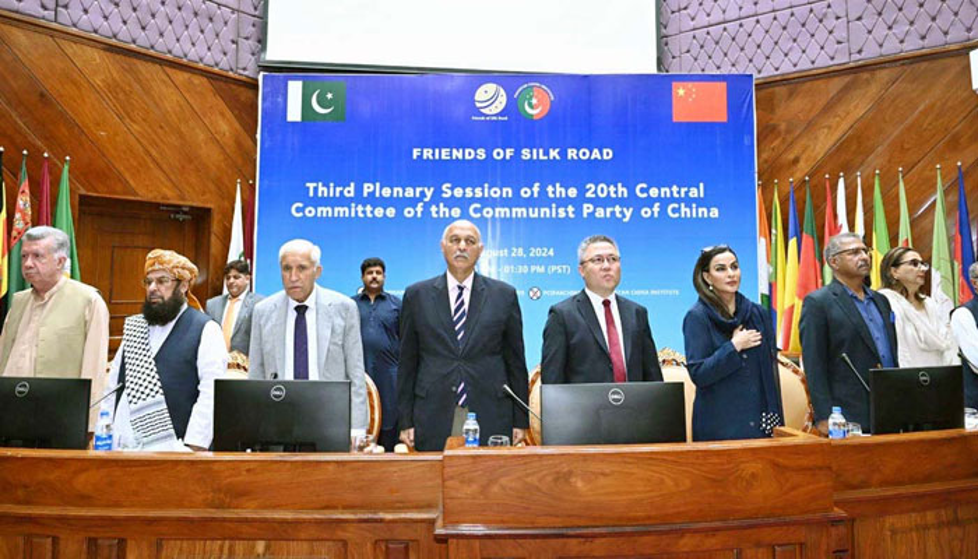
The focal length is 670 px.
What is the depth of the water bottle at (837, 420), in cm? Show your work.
Opposite edges: (837, 406), (837, 438)
True size ≈ 8.6 cm
Size in pixels = 438 − 406 = 32 px
Depth = focal length × true size / size in pixels = 670 × 8.6 / 32 = 180.1 cm
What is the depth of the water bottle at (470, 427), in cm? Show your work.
Opposite edges: (470, 411), (471, 447)
True size ≈ 9.4 cm
Size in pixels = √((471 − 470)² + (447 − 411)²) = 36 px
Depth = focal length × true size / size in pixels = 670 × 9.4 / 36 = 174.9 cm
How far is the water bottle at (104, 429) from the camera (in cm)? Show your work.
Opposite edges: (103, 407), (102, 451)
True size ≈ 11.0 cm
Size in pixels = √((103 − 102)² + (451 − 407)²) = 44 px
Depth = focal length × true size / size in pixels = 670 × 11.0 / 44 = 167.5 cm
